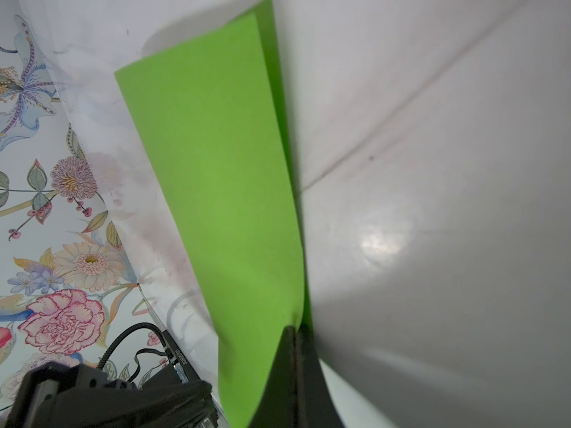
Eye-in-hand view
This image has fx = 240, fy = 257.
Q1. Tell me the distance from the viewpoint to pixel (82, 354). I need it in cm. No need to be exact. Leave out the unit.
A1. 61

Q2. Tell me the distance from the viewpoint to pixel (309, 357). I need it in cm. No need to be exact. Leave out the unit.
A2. 8

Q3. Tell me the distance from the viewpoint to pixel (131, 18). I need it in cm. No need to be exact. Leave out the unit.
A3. 11

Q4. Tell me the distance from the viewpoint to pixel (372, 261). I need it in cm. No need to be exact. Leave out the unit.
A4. 6

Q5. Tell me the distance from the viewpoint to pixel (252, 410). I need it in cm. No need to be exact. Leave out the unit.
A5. 17

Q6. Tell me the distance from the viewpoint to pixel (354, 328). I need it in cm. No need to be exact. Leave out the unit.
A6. 7

